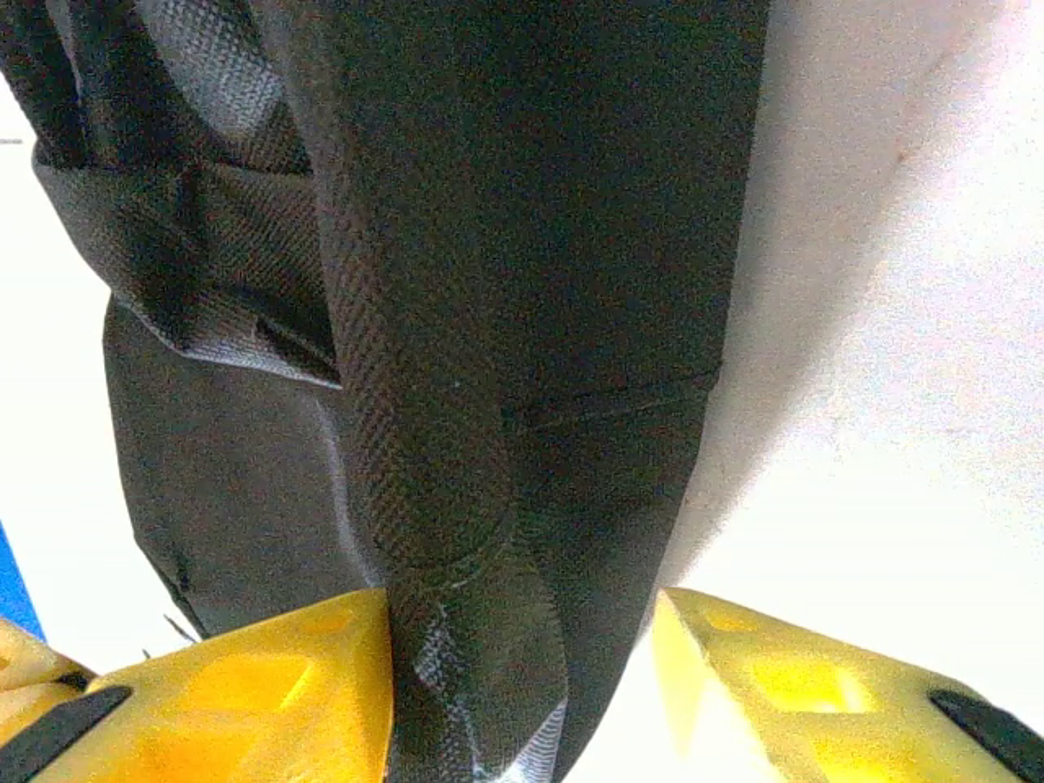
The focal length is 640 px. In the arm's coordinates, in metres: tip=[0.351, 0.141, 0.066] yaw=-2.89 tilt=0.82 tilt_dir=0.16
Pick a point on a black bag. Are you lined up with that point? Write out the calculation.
Black bag: pixel (411, 245)
Where the gripper would land if lowered vertically: (528, 620)
Error right in the picture ≈ -0.009 m
Error up in the picture ≈ 0.055 m
Picture right, in the arm's axes = (cos(yaw), sin(yaw)) = (cos(-2.89), sin(-2.89)) = (-0.969, -0.249)
Picture up, in the arm's axes = (-sin(yaw), cos(yaw)) = (0.249, -0.969)
Move = error right · picture right + error up · picture up = -0.009 · (-0.969, -0.249) + 0.055 · (0.249, -0.969) = (0.022, -0.051) m
Target = tip + move = (0.351, 0.141) + (0.022, -0.051) = (0.373, 0.090) m
Distance to move = √(0.022² + (-0.051)²) = 0.056 m
Lined up (within 0.02 m)? 0.056 ≥ 0.02, so no
